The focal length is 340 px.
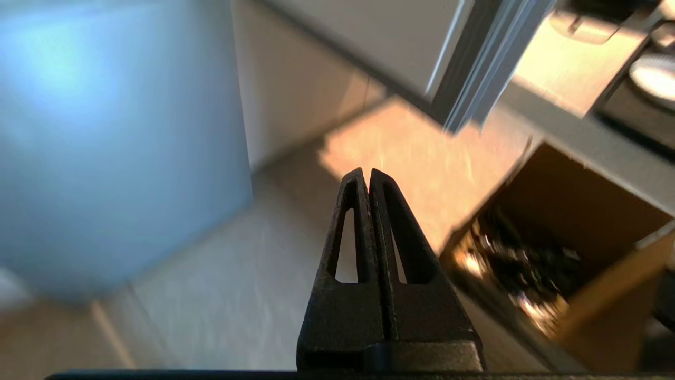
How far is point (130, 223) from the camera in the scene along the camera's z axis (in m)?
0.881

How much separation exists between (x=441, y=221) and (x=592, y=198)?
47.4 cm

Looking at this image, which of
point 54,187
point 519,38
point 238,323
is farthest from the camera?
point 238,323

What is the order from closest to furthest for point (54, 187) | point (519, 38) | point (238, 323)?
point (519, 38) → point (54, 187) → point (238, 323)

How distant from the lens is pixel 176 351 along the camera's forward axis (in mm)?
937

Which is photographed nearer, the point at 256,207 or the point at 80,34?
the point at 80,34

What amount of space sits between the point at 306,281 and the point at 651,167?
0.898m

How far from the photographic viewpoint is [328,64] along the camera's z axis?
1.150m

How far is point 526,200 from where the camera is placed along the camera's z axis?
3.869 ft

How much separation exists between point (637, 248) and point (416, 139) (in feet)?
2.823

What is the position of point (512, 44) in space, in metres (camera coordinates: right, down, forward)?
(0.171, -0.137, 0.329)

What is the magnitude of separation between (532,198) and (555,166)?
0.485ft

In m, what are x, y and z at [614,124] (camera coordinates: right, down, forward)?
(0.318, -0.072, 0.388)

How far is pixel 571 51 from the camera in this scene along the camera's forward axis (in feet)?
1.571

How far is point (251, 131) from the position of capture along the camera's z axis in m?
1.091

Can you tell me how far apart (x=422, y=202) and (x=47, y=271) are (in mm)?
1150

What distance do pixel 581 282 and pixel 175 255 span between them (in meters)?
1.346

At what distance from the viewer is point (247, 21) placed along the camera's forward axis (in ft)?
2.702

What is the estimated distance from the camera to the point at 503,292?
1.115 metres

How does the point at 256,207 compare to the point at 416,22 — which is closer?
the point at 416,22

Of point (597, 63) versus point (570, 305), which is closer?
point (597, 63)

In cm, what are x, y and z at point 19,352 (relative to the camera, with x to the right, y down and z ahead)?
(-82.8, 43.4, 90.3)

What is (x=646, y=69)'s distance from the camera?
462 millimetres
